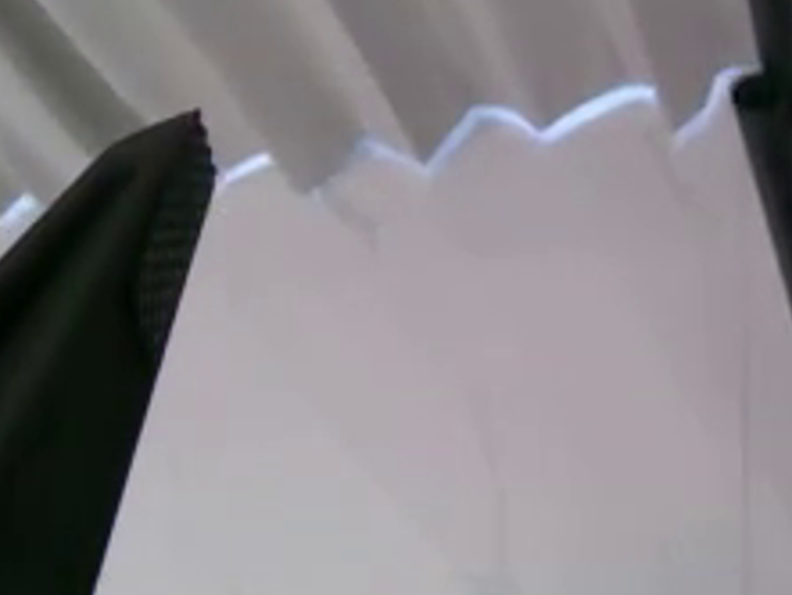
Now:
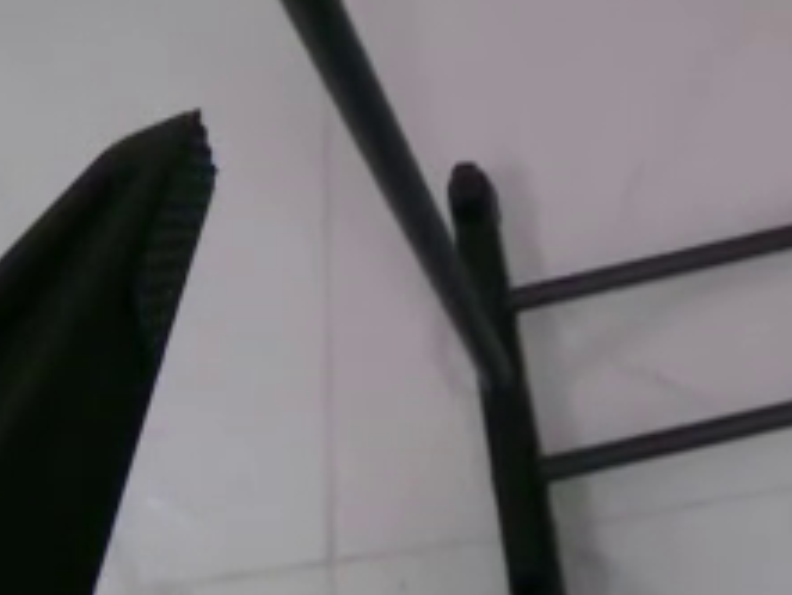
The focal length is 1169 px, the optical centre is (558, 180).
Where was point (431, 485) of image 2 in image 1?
out of view
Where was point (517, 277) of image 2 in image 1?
out of view
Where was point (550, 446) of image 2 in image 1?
out of view
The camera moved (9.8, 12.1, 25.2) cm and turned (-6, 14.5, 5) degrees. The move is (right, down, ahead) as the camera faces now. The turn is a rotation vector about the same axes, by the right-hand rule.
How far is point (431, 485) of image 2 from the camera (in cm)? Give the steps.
In image 1: out of view, so can't triangulate
Depth ≈ 86.3 cm
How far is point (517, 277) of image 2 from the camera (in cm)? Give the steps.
In image 1: out of view, so can't triangulate
Depth ≈ 94.9 cm
